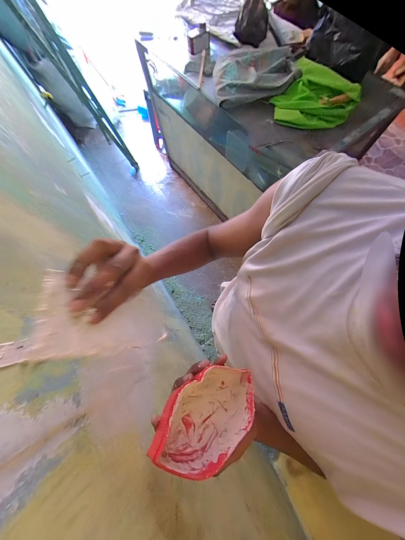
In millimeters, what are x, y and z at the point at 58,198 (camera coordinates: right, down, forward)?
(-372, -183, 500)

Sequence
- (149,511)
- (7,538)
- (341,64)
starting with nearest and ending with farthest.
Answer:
(7,538) → (149,511) → (341,64)

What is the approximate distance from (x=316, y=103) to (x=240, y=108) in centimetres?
32.1

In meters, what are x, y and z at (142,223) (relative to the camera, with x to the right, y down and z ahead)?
(-0.568, -0.444, 1.835)

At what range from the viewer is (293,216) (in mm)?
229

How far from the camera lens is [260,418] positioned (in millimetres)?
325

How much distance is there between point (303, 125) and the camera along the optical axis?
2.704 feet

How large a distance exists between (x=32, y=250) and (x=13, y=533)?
263 mm

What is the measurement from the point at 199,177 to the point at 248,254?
152.9 cm

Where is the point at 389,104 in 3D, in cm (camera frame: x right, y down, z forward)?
(76.9, -68.0, 79.7)

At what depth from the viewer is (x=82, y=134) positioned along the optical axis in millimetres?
2180

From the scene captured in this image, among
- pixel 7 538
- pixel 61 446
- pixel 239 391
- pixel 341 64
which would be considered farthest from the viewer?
pixel 341 64

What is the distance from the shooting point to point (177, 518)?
21.0 cm

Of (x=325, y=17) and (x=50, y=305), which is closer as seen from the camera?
(x=50, y=305)

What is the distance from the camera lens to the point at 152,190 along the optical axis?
6.590 feet

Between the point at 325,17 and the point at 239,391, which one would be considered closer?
the point at 239,391

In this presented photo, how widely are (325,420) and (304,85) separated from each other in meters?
1.18

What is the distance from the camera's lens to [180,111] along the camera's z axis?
51.82 inches

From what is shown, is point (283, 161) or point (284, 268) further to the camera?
point (283, 161)

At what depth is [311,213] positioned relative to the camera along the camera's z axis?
216 mm

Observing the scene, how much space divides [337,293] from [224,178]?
1.28 metres

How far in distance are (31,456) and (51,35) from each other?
2.63 meters

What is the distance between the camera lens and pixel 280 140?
2.710ft
